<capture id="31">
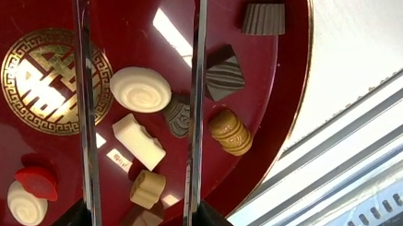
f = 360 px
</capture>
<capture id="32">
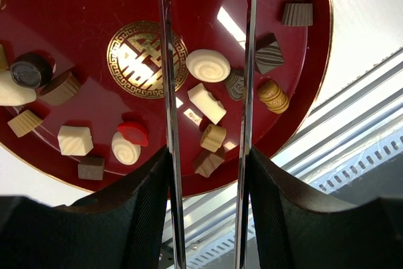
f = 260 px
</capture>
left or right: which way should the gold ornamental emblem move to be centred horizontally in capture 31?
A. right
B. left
A
